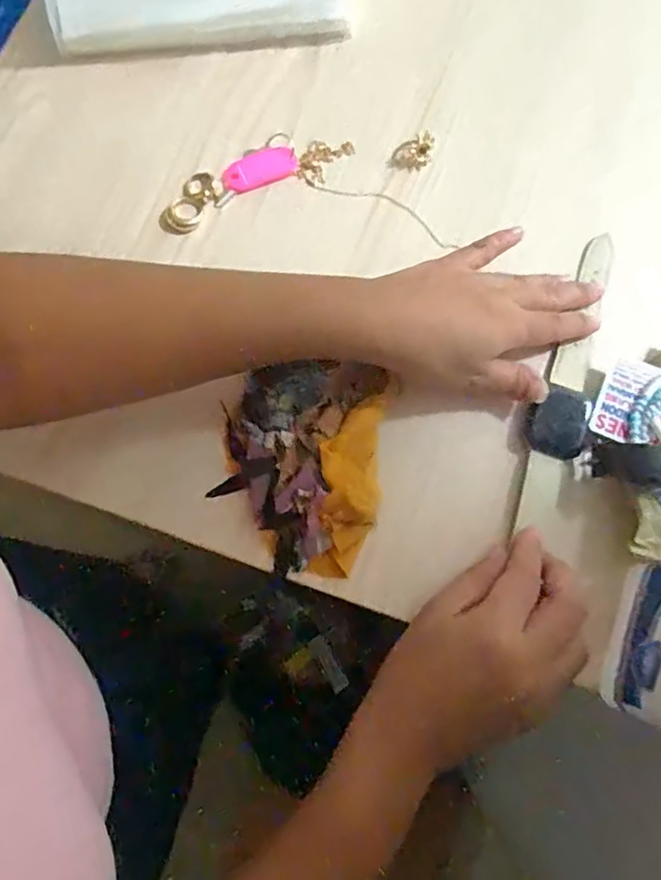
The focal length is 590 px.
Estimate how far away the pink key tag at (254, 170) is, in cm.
39.1
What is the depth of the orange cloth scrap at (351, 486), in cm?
34.2
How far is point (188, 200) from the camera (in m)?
0.38
